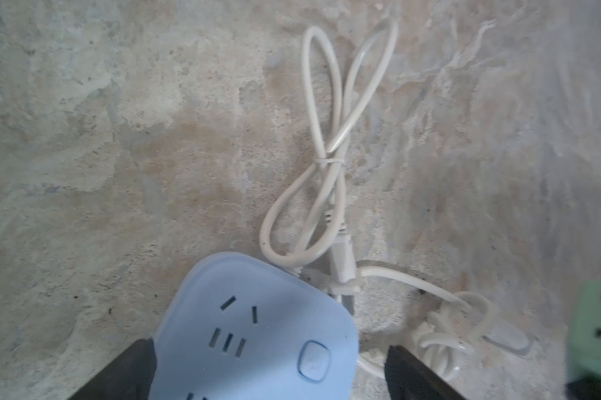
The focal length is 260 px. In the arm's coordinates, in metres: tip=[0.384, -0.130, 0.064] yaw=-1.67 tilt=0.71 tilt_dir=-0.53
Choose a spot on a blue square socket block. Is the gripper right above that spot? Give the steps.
Blue square socket block: at (256, 339)
Spot straight below the gripper: (250, 333)
Error right in the image ~ 0.003 m
Error up in the image ~ -0.003 m
Image right, in the arm's axes = (cos(yaw), sin(yaw)) = (cos(-1.67), sin(-1.67)) = (-0.099, -0.995)
Image up, in the arm's axes = (-sin(yaw), cos(yaw)) = (0.995, -0.099)
Move = error right * image right + error up * image up = 0.003 * (-0.099, -0.995) + (-0.003) * (0.995, -0.099) = (-0.003, -0.003) m
New position = tip + move = (0.384, -0.130) + (-0.003, -0.003) = (0.381, -0.133) m
Distance to move = sqrt((-0.003)**2 + (-0.003)**2) = 0.004 m
Lined up (within 0.02 m)? 0.004 < 0.02, so yes
